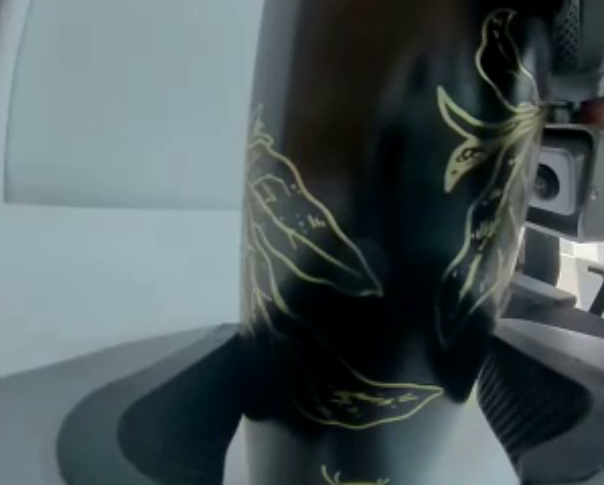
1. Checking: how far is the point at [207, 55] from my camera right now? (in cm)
I'd say 46.4 centimeters.
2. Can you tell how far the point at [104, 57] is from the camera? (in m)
Roughly 0.387 meters.
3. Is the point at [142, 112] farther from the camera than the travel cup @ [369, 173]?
Yes
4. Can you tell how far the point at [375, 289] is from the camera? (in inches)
The depth is 2.7 inches.
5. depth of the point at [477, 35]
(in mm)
Roughly 49 millimeters.
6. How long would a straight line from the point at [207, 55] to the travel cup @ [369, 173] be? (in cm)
About 53.7 centimeters apart.
